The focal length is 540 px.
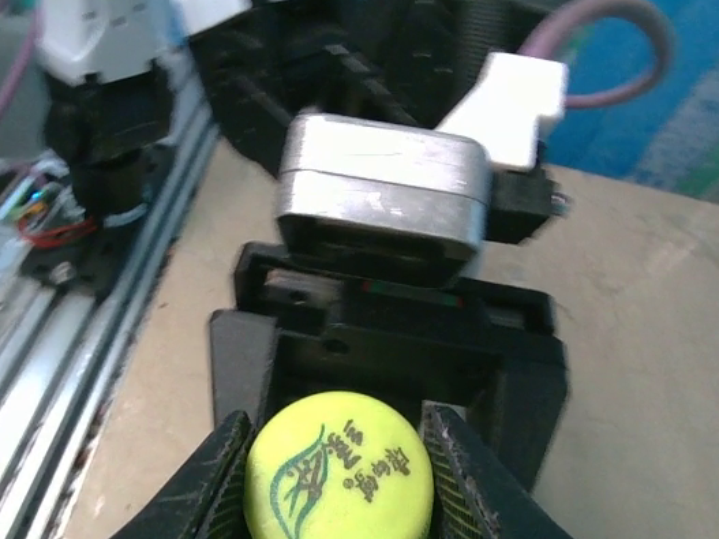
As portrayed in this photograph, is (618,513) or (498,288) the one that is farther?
(618,513)

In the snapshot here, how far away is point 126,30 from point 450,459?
351 mm

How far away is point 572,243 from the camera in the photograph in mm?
605

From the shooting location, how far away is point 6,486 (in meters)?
0.307

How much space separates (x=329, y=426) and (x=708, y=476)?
1.565 feet

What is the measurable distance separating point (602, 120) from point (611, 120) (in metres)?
0.013

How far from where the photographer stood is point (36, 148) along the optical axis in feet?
1.640

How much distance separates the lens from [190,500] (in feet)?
0.209

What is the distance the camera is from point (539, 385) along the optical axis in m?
0.148

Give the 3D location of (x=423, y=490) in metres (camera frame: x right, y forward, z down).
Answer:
(0.008, 0.065, 0.027)

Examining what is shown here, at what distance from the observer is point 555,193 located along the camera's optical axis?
4.56 inches

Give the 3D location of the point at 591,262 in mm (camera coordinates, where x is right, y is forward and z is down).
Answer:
(251, 590, -8)

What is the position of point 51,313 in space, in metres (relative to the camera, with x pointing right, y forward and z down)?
(-0.230, 0.387, 0.033)

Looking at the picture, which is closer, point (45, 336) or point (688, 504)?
point (45, 336)

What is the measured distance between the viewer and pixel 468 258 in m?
0.111

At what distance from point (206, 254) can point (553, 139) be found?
0.530 metres

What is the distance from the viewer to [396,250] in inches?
4.46

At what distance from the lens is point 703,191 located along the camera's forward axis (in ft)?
2.676

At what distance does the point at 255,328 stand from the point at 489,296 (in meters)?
0.072

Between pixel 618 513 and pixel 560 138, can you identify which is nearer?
pixel 618 513

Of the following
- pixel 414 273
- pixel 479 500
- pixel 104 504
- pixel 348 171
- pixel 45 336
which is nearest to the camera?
pixel 479 500

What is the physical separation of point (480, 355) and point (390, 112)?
0.305 ft

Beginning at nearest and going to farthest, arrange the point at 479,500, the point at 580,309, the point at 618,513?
the point at 479,500 → the point at 618,513 → the point at 580,309
